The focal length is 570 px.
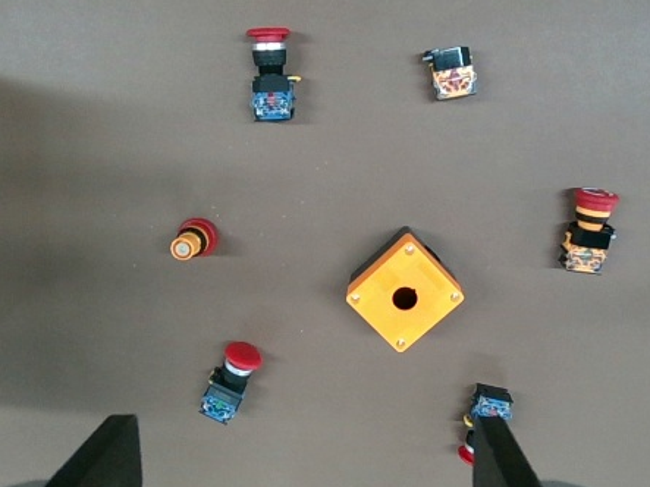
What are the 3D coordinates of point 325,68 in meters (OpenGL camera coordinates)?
(0.000, 0.156, -0.505)

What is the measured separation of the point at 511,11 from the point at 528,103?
0.080m

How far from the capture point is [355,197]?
53.2cm

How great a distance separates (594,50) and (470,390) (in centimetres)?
34.2

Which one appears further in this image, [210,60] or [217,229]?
[217,229]

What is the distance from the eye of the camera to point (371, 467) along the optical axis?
1.982 ft

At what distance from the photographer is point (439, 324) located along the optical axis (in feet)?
1.826

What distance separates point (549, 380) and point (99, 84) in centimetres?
51.8

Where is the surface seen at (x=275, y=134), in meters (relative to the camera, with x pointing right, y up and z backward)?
(-0.045, 0.100, -0.524)

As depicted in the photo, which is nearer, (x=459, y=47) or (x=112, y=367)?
(x=459, y=47)

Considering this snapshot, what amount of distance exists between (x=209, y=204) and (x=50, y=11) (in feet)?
0.719

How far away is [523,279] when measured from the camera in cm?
53.7

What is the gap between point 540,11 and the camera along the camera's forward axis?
47.6 cm

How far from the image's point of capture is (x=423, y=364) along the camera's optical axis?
56.9 cm

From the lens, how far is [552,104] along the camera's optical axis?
1.622ft

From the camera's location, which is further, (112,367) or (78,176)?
(112,367)

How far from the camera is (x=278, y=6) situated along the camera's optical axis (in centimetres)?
49.6

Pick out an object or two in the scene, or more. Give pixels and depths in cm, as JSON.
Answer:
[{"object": "orange box", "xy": [404, 289], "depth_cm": 49.7}]
